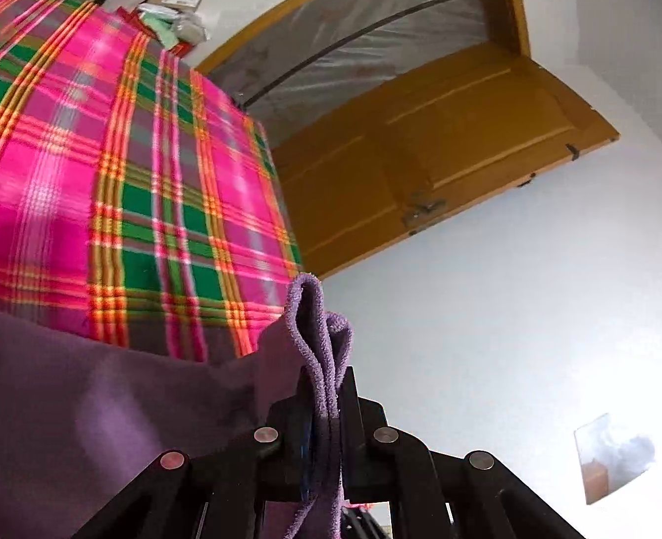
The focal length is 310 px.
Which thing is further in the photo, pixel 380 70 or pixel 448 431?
pixel 380 70

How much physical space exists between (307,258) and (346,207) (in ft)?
0.96

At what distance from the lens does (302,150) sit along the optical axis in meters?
1.71

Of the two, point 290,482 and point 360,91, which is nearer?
point 290,482

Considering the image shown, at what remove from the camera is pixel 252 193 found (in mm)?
451

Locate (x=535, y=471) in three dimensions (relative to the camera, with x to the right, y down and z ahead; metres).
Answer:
(0.864, 0.816, 0.846)

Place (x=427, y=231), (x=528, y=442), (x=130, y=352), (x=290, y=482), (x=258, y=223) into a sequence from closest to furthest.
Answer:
(x=290, y=482) < (x=130, y=352) < (x=258, y=223) < (x=528, y=442) < (x=427, y=231)

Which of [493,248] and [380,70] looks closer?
[493,248]

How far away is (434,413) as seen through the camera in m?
1.15

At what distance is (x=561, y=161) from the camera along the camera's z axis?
3.031ft

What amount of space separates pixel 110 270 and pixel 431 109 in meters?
1.56

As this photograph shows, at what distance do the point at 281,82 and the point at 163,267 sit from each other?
1637mm

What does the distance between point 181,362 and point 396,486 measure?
190 millimetres

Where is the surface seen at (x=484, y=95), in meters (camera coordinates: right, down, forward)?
(0.762, -0.891, 1.211)

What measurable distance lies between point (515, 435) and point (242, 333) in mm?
1240

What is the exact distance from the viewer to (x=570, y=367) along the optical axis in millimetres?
921

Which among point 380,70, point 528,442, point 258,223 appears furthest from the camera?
point 380,70

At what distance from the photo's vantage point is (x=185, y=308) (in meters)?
0.24

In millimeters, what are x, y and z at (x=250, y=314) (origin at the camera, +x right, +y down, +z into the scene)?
(-87, 48, 322)

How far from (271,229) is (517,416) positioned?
1197 millimetres

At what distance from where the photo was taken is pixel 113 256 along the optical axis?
194mm

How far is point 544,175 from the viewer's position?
45.45 inches

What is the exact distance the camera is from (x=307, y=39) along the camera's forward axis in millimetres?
1270
